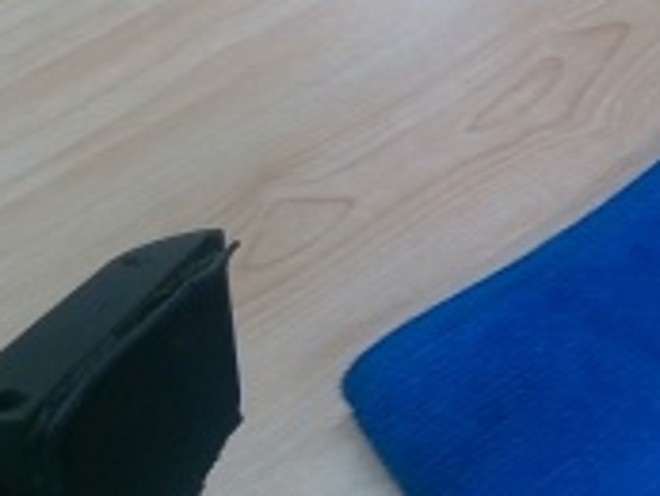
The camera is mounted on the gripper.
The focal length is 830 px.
[request] depth from camera for the spot at (391,74)
A. 33.2 cm
B. 23.3 cm
[reply] B
[request] depth from camera for the spot at (242,43)
A. 5.7 cm
B. 15.1 cm
C. 24.5 cm
D. 9.3 cm
[reply] C
[request] depth from camera for the spot at (597,314)
A. 38.0 cm
B. 18.2 cm
[reply] B
[request] depth from camera for the spot at (333,417)
A. 8.7 cm
B. 18.7 cm
[reply] B
